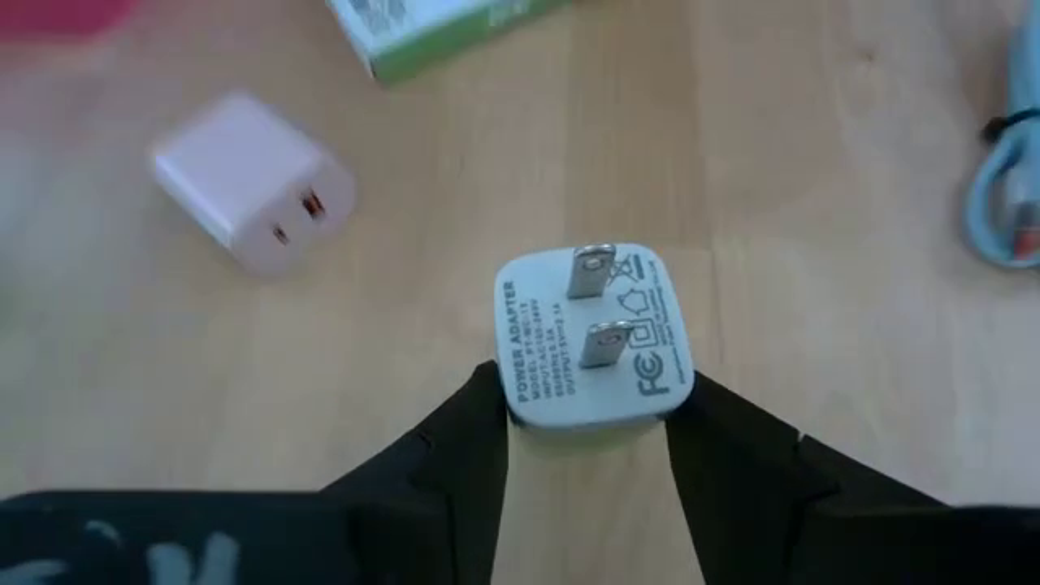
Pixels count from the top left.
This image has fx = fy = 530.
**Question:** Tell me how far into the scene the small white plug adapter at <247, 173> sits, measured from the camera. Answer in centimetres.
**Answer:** 15.3cm, roughly.

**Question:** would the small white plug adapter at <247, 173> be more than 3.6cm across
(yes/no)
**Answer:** yes

